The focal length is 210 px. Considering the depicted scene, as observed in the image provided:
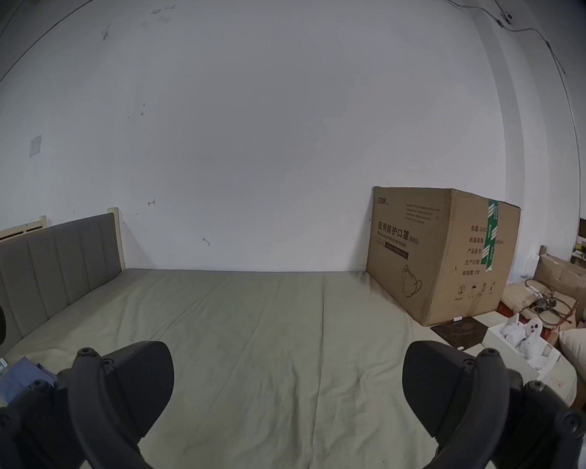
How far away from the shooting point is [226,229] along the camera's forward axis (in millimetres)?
1129

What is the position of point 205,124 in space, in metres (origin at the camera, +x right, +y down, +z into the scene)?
(-0.465, -0.600, 1.003)

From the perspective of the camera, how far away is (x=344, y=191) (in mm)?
1154

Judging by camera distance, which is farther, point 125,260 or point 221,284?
point 125,260

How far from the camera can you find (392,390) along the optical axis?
1.272 feet

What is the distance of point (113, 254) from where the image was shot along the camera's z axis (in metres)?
0.964

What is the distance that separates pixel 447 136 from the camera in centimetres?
109.7

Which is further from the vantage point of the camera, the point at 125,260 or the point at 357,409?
the point at 125,260

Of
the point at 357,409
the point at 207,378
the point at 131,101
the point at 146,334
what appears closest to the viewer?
the point at 357,409

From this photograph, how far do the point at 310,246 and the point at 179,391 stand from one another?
0.956m

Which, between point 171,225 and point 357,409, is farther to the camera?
point 171,225

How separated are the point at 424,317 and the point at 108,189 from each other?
1771 millimetres

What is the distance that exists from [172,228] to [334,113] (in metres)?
1.107

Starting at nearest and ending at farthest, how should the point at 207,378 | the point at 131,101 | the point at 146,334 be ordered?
the point at 207,378 → the point at 146,334 → the point at 131,101

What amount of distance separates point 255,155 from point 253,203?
25.6 cm

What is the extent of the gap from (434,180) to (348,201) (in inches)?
24.63

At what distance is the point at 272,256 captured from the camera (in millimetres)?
1184

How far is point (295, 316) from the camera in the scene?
73.3 cm

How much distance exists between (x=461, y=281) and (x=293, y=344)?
65.4 centimetres

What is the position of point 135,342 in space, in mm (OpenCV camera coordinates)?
(-483, 325, 483)

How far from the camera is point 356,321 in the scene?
27.78 inches

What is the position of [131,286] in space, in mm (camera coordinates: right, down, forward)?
(-797, 247, 840)

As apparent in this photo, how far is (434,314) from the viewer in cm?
65.1
